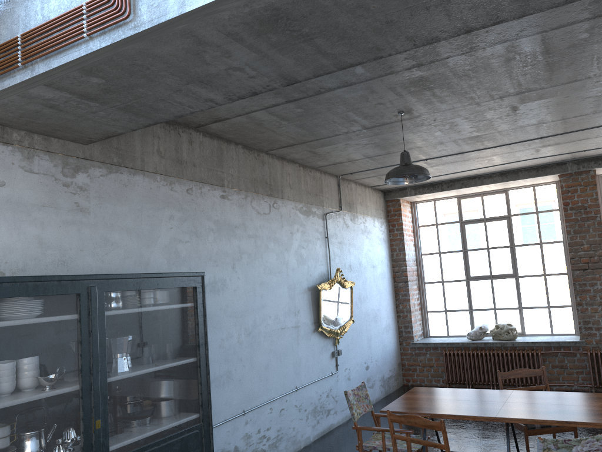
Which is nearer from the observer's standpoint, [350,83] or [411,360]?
[350,83]

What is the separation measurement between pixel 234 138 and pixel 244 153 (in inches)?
13.1

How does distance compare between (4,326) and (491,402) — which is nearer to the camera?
(4,326)

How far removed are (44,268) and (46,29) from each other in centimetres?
183

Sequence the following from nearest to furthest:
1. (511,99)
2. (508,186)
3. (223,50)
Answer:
(223,50) → (511,99) → (508,186)

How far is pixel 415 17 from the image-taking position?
266cm

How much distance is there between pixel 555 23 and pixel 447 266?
24.4 feet

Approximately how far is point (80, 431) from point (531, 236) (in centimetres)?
894

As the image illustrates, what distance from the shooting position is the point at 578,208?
29.5 ft

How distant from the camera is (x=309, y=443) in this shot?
699 centimetres

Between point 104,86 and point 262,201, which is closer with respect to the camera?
point 104,86

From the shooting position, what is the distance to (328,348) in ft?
25.5

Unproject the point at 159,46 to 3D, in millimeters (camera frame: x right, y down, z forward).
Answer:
(-754, -950, 2767)

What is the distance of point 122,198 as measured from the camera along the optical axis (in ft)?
15.4

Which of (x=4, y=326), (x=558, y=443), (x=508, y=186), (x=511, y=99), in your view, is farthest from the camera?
(x=508, y=186)

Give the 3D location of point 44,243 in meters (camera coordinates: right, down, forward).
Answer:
(-1.96, 0.14, 3.98)

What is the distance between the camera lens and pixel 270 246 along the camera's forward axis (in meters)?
6.73

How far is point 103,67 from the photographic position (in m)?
2.96

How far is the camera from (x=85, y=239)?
431 centimetres

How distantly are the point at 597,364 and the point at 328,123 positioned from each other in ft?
21.0

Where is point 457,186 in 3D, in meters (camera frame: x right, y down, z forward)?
(2.99, -0.75, 9.94)

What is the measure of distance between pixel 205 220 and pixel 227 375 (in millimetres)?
1698

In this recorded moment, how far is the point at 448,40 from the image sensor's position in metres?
4.01
